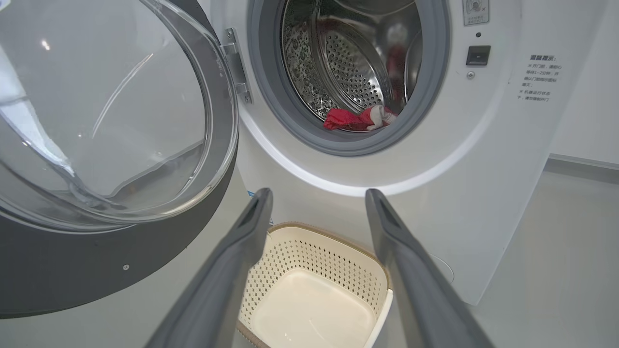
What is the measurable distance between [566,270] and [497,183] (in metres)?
0.40

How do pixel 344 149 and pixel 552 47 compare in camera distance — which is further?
pixel 344 149

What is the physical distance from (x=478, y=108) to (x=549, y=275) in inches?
17.93

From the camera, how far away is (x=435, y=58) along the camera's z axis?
0.26m

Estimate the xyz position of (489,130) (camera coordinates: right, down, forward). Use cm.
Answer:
(20.4, -7.1, 26.2)

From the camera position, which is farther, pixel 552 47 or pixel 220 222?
pixel 220 222

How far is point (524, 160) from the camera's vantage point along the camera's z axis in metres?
0.26

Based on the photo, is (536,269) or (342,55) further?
(342,55)

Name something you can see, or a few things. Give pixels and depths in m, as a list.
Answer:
- basket (309, 229): 0.476 m

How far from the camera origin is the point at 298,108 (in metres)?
0.46

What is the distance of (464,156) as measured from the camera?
29.1 cm

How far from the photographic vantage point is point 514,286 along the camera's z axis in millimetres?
467

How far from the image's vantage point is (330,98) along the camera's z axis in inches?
26.22

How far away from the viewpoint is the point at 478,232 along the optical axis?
340 mm

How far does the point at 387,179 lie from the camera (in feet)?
1.26

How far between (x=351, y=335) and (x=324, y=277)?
12.3 centimetres

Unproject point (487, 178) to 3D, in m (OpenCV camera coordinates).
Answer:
(0.224, -0.019, 0.292)

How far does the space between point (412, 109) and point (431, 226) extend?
18.7 cm
